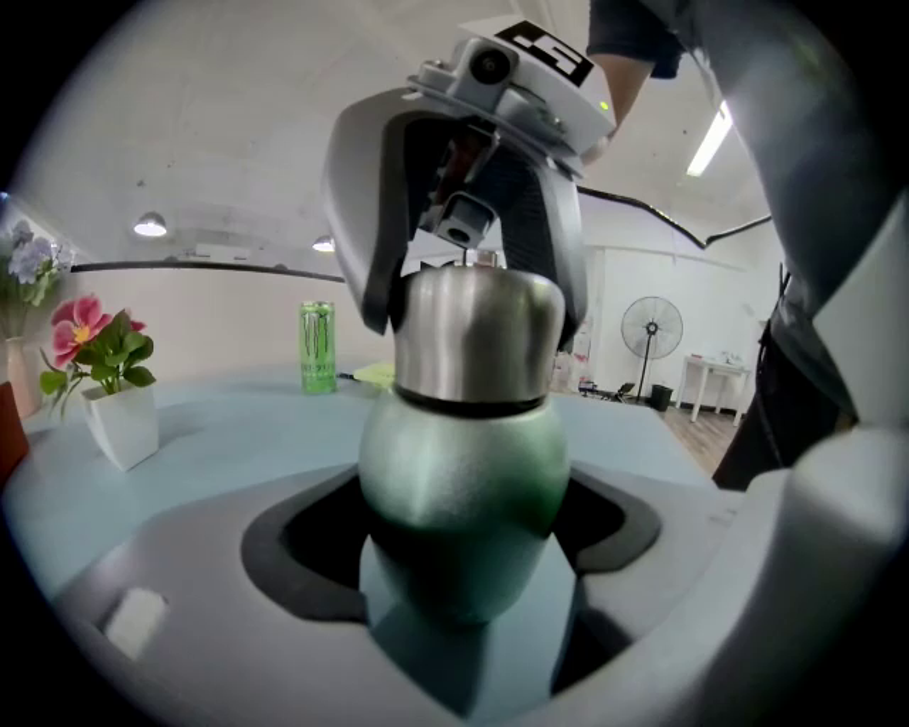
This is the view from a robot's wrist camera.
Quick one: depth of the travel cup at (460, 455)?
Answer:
~0.06 meters
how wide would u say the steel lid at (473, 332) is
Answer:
~0.06 meters
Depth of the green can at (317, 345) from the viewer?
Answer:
~0.30 meters
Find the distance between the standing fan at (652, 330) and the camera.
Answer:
~2.16 meters
